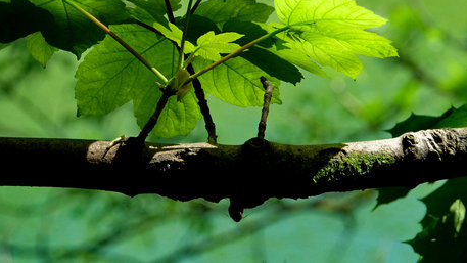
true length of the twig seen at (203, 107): 41 mm
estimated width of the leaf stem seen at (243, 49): 2 mm
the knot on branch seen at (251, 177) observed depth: 435 mm
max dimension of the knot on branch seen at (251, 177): 40 mm
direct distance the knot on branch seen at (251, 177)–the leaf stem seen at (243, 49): 62 mm
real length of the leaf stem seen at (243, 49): 67 mm
